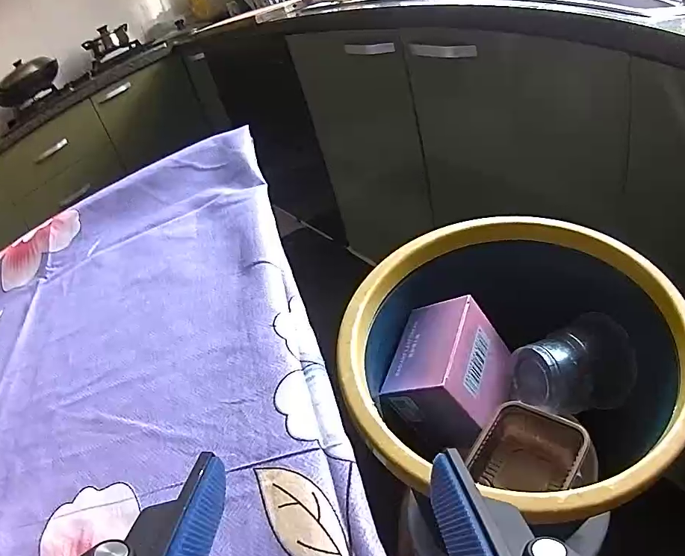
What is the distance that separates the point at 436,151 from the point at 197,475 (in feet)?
2.596

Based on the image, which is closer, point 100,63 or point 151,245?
point 151,245

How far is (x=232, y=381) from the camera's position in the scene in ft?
0.709

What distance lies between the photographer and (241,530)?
0.509ft

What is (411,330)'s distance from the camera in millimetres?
323

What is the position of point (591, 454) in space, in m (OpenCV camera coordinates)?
(0.161, 0.106, 0.247)

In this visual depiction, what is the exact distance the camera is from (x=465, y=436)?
28.6 cm

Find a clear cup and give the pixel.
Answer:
[573,360]

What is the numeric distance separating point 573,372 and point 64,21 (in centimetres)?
239.6

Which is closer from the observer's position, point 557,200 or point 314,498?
point 314,498

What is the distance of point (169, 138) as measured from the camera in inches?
68.83

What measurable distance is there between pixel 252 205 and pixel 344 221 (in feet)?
3.244

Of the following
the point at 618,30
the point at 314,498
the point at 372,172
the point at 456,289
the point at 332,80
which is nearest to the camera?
the point at 314,498

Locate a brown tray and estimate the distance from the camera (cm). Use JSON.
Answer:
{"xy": [535, 457], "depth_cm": 27.6}

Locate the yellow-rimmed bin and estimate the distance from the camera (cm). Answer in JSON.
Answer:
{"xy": [521, 233], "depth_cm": 33.5}

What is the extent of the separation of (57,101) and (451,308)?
180.0cm

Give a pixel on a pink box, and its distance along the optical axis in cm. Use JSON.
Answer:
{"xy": [446, 360], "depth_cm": 28.0}

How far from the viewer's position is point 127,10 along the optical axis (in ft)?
5.927

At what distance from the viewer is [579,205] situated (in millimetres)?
594

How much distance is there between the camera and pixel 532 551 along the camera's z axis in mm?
68

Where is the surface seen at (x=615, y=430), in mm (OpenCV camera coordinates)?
(215, 109, 300)
